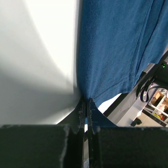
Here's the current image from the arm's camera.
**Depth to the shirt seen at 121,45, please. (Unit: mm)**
Approx. 155 mm.

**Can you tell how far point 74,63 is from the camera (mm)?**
Approx. 109 mm.

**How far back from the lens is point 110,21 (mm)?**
Approx. 114 mm.

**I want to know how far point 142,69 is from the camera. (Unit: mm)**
Approx. 253 mm.

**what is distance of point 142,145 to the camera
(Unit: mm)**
Approx. 31 mm.

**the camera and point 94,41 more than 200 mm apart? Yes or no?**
No.

